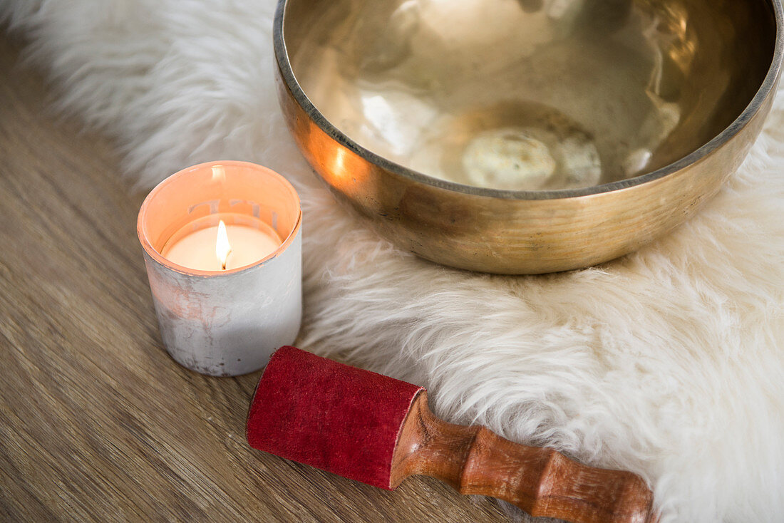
How much jaw opening does the lit candle flame near (x=222, y=245) require?
Answer:
0.3 inches
Give me a length estimate for the red felt mallet head near (x=329, y=415).
Options: 2.5 inches | 1.4 inches
Answer:
2.5 inches
Quick check: width of the red felt mallet head near (x=329, y=415)?
Options: 1.1 inches | 1.8 inches | 2.9 inches
Answer:
1.8 inches
Edge to edge, how wide is the candle near (x=224, y=265)?
Options: 0.9 inches | 2.9 inches | 1.6 inches
Answer:
2.9 inches
Checking: how far is the lit candle flame near (x=222, y=245) from my camera right now?
Options: 43.9 inches | 89.2 inches | 21.6 inches | 181.4 inches
Answer:
21.6 inches
